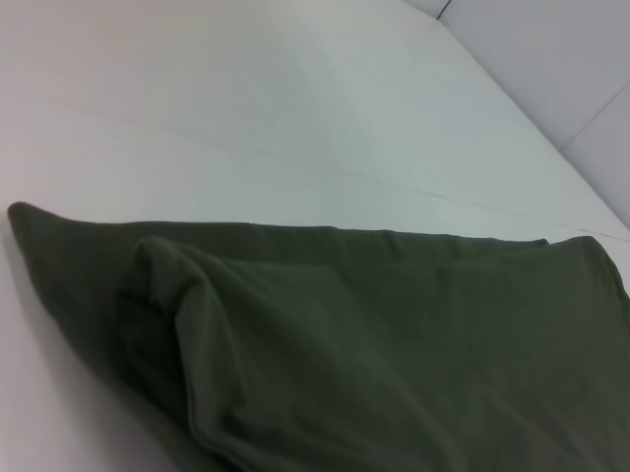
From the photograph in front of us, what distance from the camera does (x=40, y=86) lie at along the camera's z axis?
0.351 meters

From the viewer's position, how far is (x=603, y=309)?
0.572 metres

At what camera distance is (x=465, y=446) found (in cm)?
33.2

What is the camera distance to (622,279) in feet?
2.308

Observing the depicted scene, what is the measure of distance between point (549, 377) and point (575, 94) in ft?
2.239

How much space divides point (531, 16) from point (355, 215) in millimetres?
777

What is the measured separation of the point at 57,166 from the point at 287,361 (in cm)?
15.5

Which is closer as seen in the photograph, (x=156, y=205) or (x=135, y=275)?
(x=135, y=275)

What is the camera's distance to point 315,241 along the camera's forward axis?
39.5 centimetres

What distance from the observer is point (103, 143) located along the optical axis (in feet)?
1.135

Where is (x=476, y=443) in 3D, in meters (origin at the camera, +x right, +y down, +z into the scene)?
(0.095, 0.115, 0.340)

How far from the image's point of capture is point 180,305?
270 millimetres

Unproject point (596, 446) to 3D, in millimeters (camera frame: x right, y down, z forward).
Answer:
(193, 140, 406)

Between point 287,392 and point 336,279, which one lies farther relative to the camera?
point 336,279

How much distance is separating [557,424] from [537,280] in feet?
0.582

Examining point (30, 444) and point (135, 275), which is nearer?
point (30, 444)

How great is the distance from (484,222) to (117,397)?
17.11 inches

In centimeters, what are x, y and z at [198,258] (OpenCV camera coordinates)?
(-5.7, 1.0, 30.8)

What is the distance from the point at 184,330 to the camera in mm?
264

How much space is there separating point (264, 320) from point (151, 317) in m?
0.065

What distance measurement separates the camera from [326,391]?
11.88 inches

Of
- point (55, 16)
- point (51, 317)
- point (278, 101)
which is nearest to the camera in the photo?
point (51, 317)

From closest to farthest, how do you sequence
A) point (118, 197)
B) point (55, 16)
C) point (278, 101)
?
point (118, 197)
point (55, 16)
point (278, 101)
